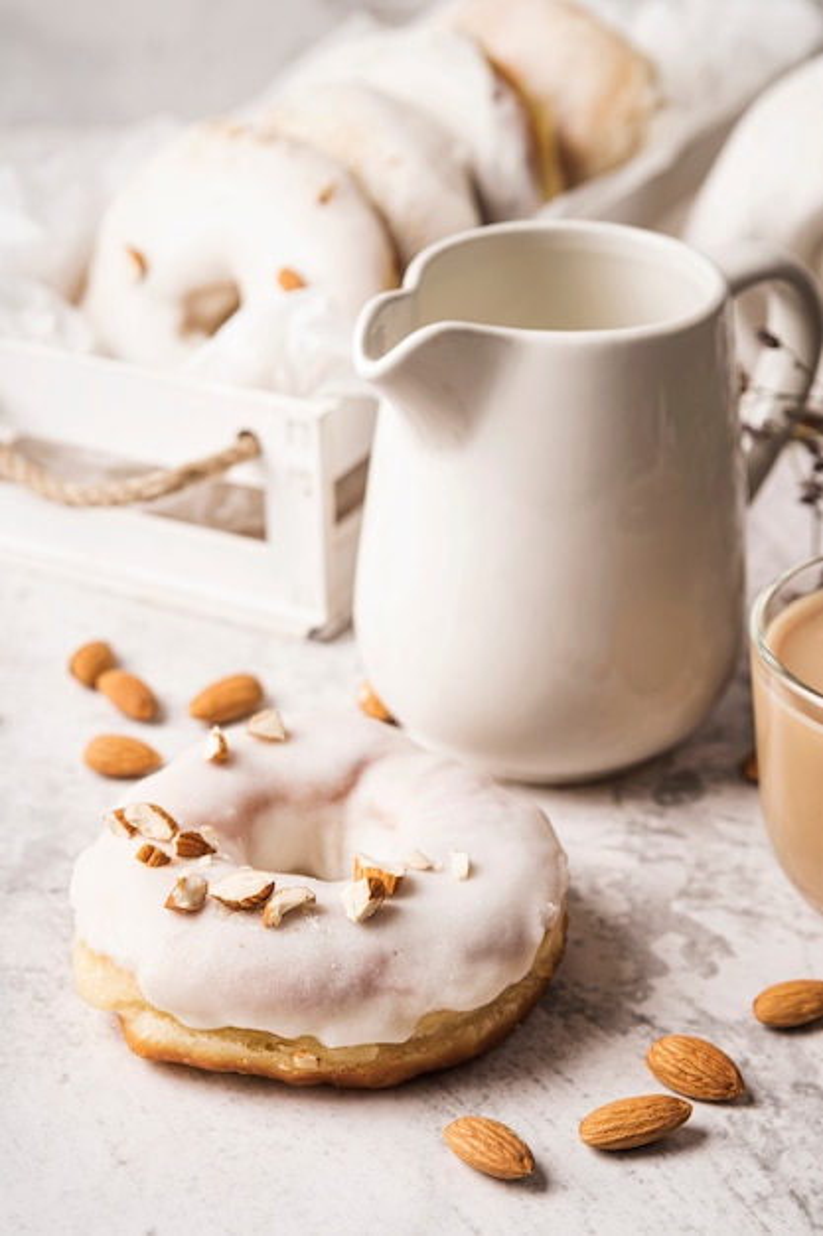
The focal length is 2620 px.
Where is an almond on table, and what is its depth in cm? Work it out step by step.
Location: (634, 1122)
Opposite edges: (581, 1136), (691, 1108)
Span in pixels = √((691 − 581)² + (1136 − 1108)²) = 114 px
Physical span ≈ 2.1 cm
Depth = focal length × physical span ÷ span in pixels = 2620 × 2.1 ÷ 114 = 48.3 cm
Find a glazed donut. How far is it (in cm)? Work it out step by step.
Location: (344, 911)
Opposite edges: (75, 915), (565, 903)
Span in pixels = √((565 − 75)² + (915 − 903)²) = 490 px
Physical span ≈ 9.2 cm
Depth = focal length × physical span ÷ span in pixels = 2620 × 9.2 ÷ 490 = 49.2 cm
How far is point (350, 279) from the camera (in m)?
0.644
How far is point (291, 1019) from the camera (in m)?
0.477
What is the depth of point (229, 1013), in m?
0.479
